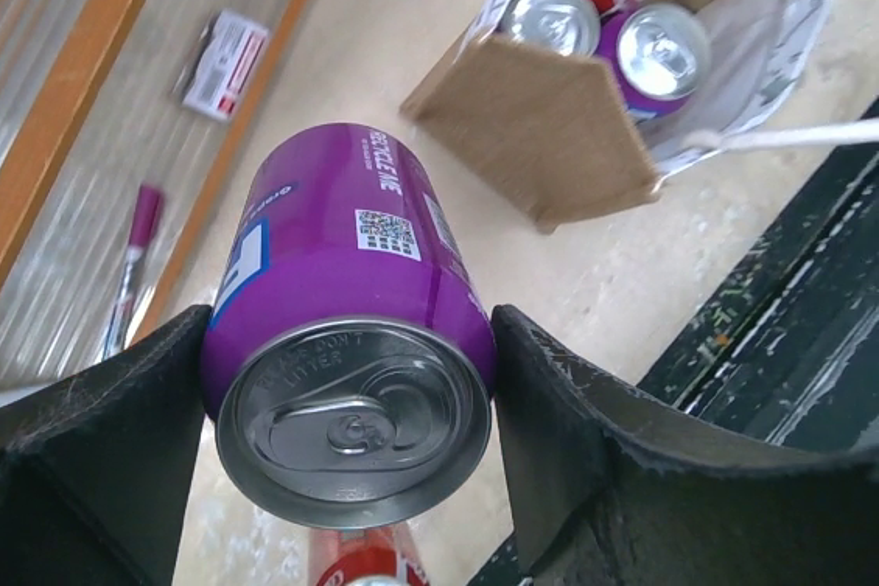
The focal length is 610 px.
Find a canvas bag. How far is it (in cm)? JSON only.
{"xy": [534, 118], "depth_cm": 36.2}
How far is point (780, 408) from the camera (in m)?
0.439
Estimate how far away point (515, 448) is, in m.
0.116
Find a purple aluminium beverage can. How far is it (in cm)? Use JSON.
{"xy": [347, 353], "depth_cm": 11.5}
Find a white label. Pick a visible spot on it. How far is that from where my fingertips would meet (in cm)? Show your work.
Where the fingertips would meet: at (355, 320), depth ≈ 14.8 cm
White label: at (231, 56), depth ≈ 39.9 cm
Forward = object depth − fingertip depth = 39.9 − 14.8 = 25.1 cm
Right of the fingertips ≈ -9.6 cm
Down from the fingertips ≈ -13.2 cm
Straight-line distance = √(forward² + right² + down²) = √(25.1² + (-9.6)² + (-13.2)²) = 29.9 cm
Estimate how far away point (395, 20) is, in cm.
43.8
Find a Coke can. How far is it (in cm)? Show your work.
Position in the image: (369, 555)
Opposite edges: (310, 554), (417, 554)
Size in pixels = 417 − 310 = 107 px
Real size ≈ 5.8 cm
Depth = focal length × real size / size in pixels = 610 × 5.8 / 107 = 33.1 cm
